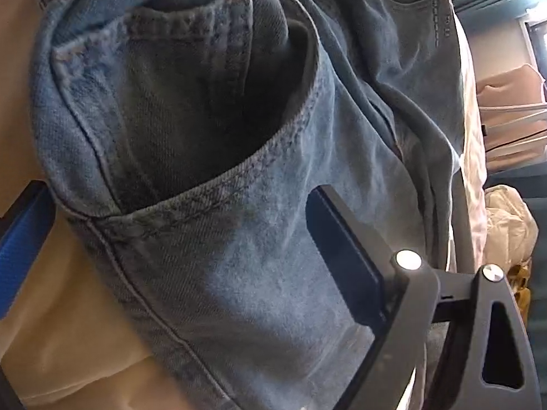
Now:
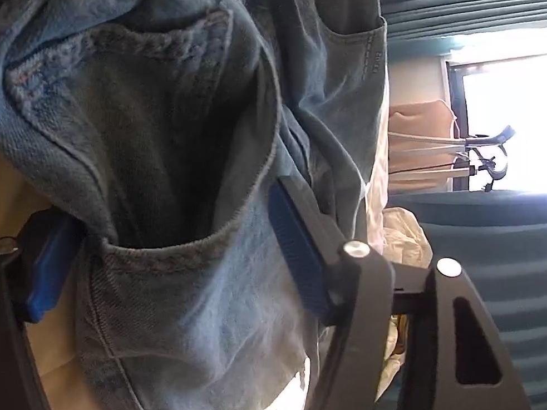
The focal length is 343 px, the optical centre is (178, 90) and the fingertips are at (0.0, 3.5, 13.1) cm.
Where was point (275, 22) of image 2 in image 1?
[337, 1]
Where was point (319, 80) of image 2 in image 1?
[393, 51]
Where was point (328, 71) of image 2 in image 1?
[400, 42]
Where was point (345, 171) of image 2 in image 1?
[433, 141]
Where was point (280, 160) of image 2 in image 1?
[364, 134]
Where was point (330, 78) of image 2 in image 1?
[404, 48]
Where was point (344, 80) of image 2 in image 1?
[418, 48]
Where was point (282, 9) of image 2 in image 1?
out of view
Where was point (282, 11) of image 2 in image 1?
out of view
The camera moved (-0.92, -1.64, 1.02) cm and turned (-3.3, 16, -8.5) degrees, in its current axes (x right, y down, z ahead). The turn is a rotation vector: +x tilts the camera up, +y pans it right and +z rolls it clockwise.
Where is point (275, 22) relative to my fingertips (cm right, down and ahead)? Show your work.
In image 1: (337, 1)
Lens distortion: too large to triangulate
Depth by eye ≈ 22.9 cm
Right of the camera ≈ 6.7 cm
Down from the camera ≈ -4.7 cm
From the fingertips = (right, down, depth) - fingertips = (6.7, -4.7, 22.9) - (0.0, 3.5, 13.1) = (6.7, -8.2, 9.8) cm
Would the fingertips close on that exact spot? no
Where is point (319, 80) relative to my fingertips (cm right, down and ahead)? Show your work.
In image 1: (393, 51)
Lens distortion: too large to triangulate
Depth by eye ≈ 25.4 cm
Right of the camera ≈ 11.1 cm
Down from the camera ≈ -0.8 cm
From the fingertips = (right, down, depth) - fingertips = (11.1, -0.8, 25.4) - (0.0, 3.5, 13.1) = (11.1, -4.3, 12.3) cm
Would the fingertips close on that exact spot? no
